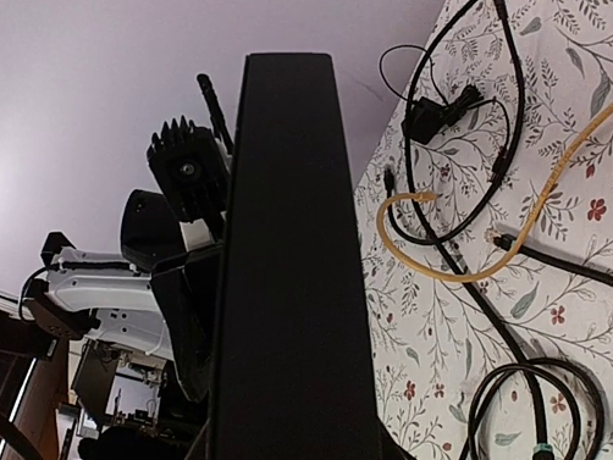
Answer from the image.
The distance separating the surface at (326, 239) and the surface at (182, 271) is roughly 7 inches.
The surface at (287, 199) lies at roughly 3 inches from the camera.
From the camera's viewpoint, the farther of the surface at (544, 315) and the surface at (53, 344) is the surface at (53, 344).
The surface at (326, 239) has a depth from the camera of 3 inches.
